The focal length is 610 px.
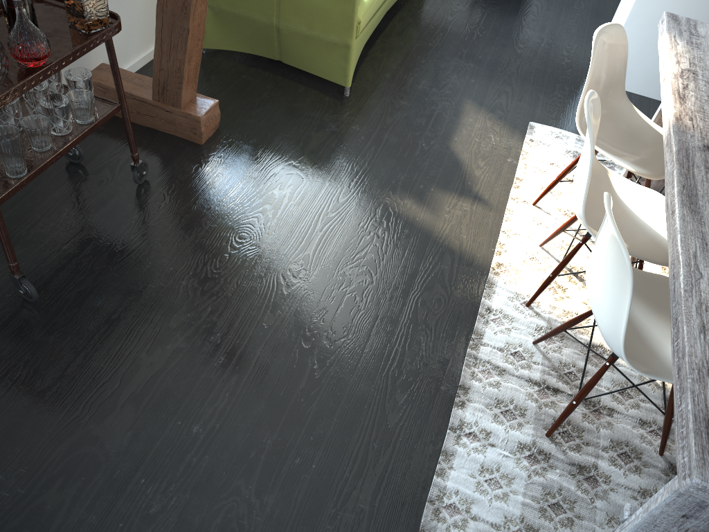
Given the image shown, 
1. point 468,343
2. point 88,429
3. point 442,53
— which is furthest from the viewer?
point 442,53

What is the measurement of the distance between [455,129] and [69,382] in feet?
7.41

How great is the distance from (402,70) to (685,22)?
4.98 feet

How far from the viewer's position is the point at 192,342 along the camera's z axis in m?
2.10

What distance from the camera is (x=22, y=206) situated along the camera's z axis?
96.1 inches

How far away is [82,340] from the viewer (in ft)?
6.72

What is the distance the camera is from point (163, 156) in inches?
109

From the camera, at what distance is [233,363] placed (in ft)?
6.79

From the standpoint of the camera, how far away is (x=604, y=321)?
1.73 metres

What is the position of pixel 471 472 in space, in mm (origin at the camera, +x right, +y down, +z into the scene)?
(365, 642, 1907)

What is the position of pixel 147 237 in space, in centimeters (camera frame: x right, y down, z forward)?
(-82, -11, 242)

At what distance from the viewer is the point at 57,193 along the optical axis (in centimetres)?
252

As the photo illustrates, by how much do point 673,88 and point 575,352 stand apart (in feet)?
3.36

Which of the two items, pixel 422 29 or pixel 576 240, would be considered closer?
pixel 576 240

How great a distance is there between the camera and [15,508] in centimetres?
165

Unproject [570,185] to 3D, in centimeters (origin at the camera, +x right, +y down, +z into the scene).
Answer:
(108, -40, 306)

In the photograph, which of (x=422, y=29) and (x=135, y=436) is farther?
(x=422, y=29)

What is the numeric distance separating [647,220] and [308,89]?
1.90m

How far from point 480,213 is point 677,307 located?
142 cm

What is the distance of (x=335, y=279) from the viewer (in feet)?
7.89

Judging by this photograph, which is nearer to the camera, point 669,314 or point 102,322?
point 669,314

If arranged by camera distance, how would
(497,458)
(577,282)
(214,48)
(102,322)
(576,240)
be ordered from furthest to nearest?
(214,48) → (576,240) → (577,282) → (102,322) → (497,458)
